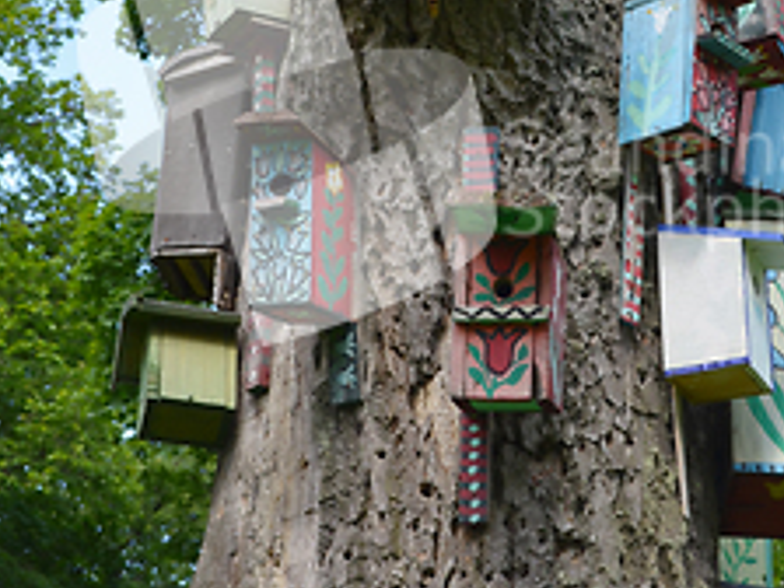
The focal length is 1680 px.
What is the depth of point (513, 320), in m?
2.68
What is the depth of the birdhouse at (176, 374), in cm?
331.8
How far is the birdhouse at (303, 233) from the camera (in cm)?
300.2
